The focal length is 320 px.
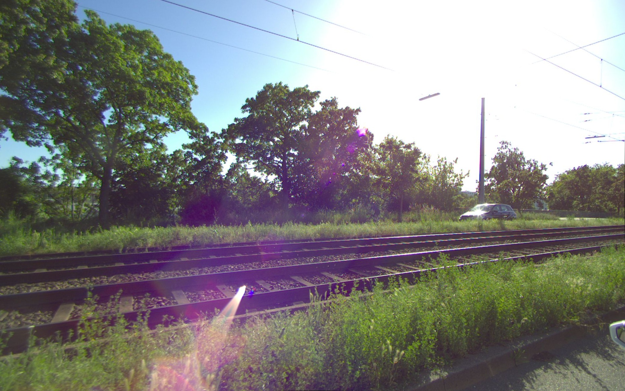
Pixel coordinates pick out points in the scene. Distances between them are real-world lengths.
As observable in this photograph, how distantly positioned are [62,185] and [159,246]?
2388cm

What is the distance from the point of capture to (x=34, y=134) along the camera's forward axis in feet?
64.0

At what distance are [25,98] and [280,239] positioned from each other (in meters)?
13.7

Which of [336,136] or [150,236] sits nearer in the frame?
[150,236]

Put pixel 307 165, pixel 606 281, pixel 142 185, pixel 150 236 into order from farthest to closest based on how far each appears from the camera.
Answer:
pixel 307 165 > pixel 142 185 > pixel 150 236 > pixel 606 281

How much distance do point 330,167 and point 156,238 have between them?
2017 centimetres

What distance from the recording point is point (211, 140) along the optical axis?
25.2 meters

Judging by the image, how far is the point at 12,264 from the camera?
6.38 meters

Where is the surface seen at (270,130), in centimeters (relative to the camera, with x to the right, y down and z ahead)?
(-331, -480, 2394)

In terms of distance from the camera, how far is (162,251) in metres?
7.82

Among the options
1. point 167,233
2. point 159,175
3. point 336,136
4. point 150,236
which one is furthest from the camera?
point 336,136

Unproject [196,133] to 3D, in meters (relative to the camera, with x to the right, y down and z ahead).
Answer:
(-7.55, -3.96, 20.38)

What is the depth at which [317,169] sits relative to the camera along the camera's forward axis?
2796 centimetres

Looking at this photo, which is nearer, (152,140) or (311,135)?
(152,140)

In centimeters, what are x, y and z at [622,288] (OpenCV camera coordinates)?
(469, 133, 488)

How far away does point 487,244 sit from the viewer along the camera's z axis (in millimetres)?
10366

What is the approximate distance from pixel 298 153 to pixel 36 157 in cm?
2008

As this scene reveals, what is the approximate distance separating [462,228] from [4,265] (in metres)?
15.7

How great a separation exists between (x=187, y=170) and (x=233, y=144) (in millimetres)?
4005

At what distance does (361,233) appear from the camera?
1199 cm

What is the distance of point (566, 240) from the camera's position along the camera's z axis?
12.0m

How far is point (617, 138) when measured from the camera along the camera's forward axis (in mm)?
22043
